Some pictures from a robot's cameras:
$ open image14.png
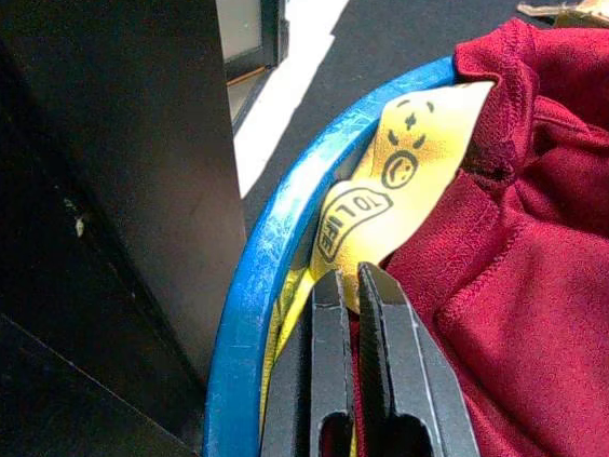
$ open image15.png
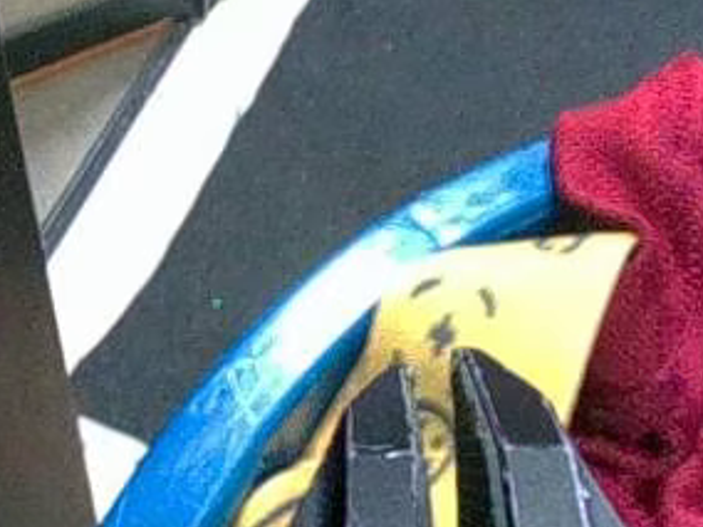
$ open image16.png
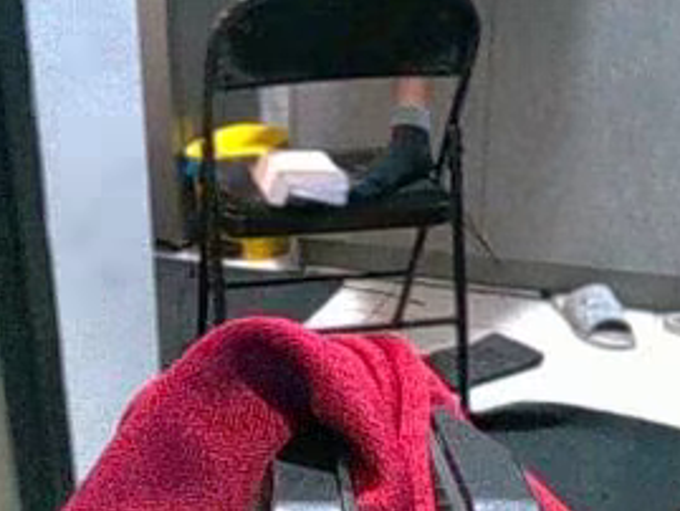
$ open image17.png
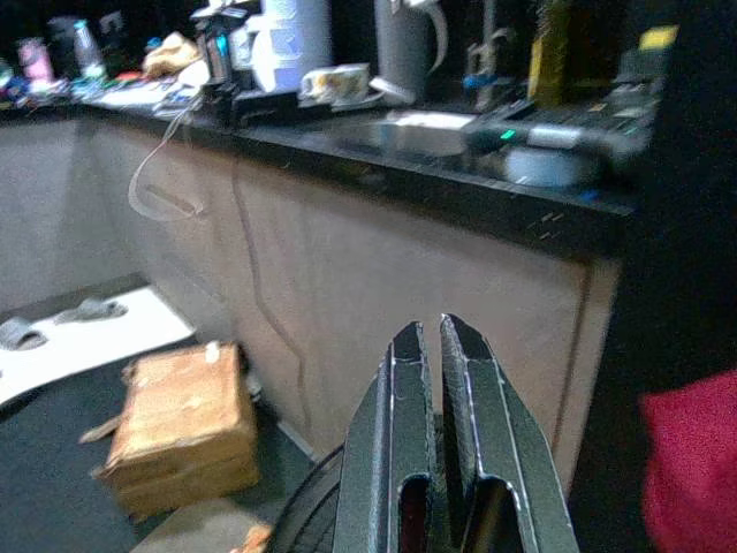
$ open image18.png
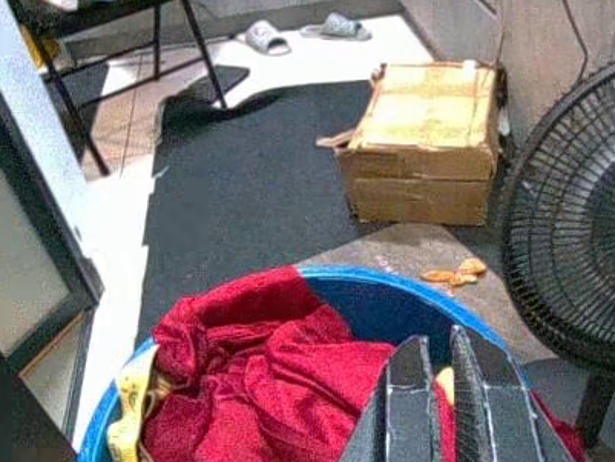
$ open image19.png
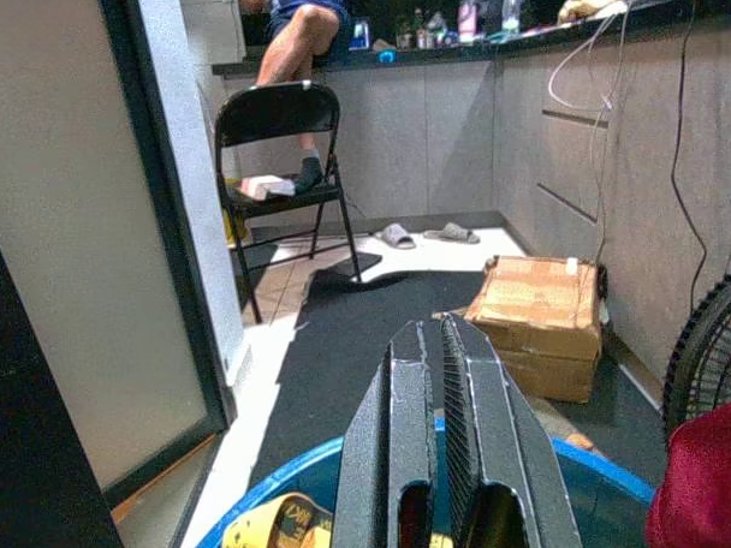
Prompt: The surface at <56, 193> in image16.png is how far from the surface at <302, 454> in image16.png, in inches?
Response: 39.7 inches

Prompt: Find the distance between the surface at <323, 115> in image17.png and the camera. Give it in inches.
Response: 41.0 inches

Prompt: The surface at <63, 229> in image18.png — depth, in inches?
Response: 48.7 inches

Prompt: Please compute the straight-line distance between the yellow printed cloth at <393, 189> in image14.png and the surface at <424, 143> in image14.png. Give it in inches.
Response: 0.7 inches

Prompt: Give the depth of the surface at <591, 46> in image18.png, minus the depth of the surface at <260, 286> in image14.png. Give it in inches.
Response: 38.0 inches

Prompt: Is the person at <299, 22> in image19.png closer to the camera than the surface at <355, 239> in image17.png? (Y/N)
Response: N

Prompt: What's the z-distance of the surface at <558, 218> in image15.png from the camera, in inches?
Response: 7.1 inches

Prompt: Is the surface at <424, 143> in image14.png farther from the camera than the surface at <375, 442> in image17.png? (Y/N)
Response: Y

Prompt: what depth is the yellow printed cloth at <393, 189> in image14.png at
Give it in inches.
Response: 5.2 inches

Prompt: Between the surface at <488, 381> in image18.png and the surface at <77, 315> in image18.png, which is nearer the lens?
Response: the surface at <488, 381> in image18.png

